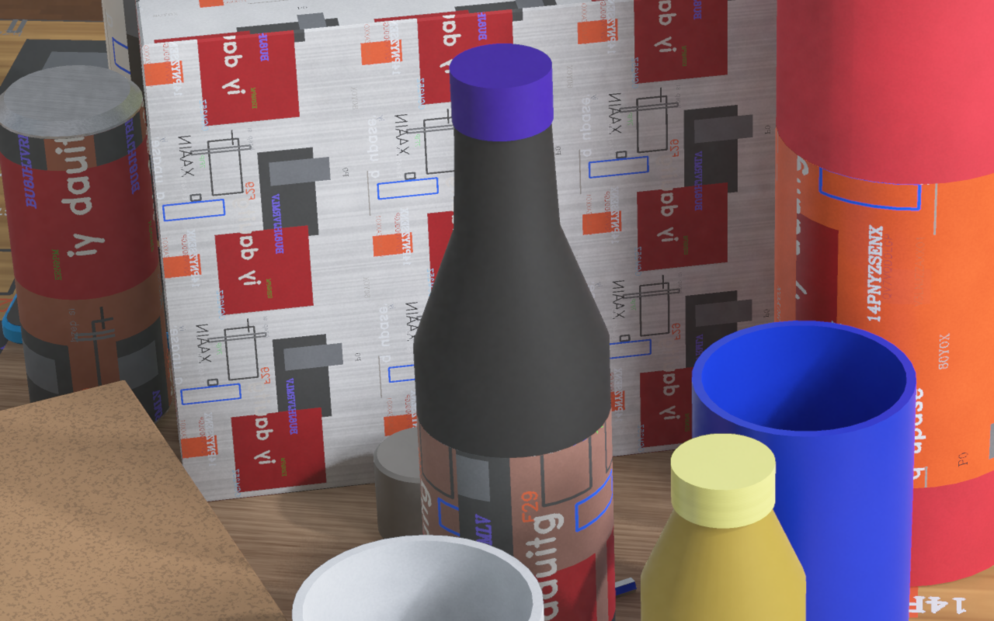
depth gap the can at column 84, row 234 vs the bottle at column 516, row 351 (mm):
197
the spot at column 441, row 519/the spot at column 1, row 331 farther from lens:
spot at column 1, row 331
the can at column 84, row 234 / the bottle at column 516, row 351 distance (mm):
252
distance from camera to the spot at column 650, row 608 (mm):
958
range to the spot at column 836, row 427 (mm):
1068
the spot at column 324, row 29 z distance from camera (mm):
1098
